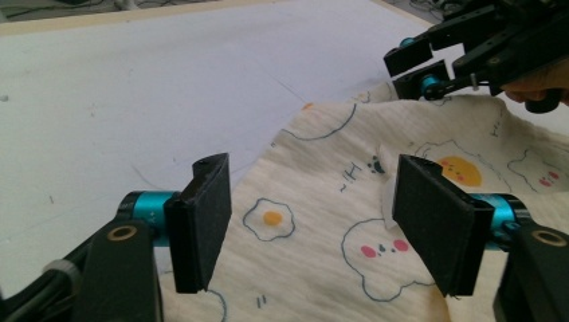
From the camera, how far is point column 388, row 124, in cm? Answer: 21.7
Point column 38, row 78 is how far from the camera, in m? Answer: 0.219
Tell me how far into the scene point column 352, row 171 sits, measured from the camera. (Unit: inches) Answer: 8.2
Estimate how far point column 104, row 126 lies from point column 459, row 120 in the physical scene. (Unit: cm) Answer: 27.0
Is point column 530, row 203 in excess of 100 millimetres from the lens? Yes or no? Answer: Yes.
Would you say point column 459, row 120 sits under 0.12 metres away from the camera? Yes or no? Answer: No.
